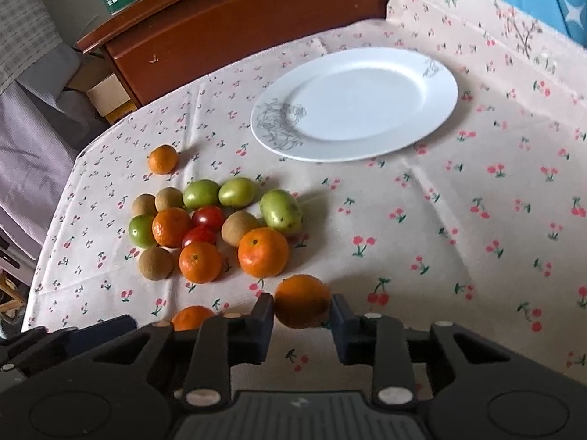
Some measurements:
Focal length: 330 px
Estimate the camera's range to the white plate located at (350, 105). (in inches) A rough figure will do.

12 inches.

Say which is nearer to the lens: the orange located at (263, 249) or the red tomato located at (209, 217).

The orange.

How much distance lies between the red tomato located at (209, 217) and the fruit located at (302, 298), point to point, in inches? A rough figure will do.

5 inches.

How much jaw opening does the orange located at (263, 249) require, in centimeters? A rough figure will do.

3 centimeters.

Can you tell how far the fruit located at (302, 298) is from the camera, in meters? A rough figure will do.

0.14 meters.

